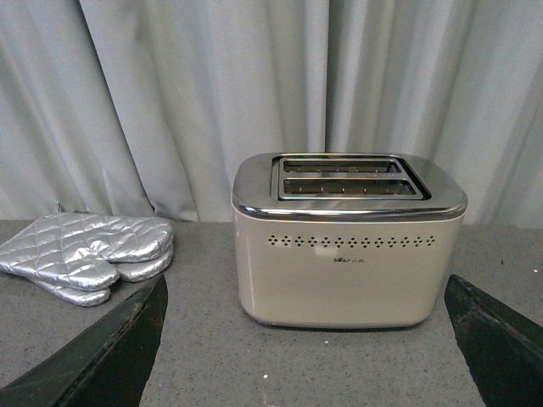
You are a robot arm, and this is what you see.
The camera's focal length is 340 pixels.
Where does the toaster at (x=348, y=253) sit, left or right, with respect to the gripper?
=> Right.
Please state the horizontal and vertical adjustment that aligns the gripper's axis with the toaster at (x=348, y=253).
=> Right 7.0 centimetres; down 14.5 centimetres.
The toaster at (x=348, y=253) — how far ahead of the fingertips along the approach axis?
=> 20.1 centimetres.
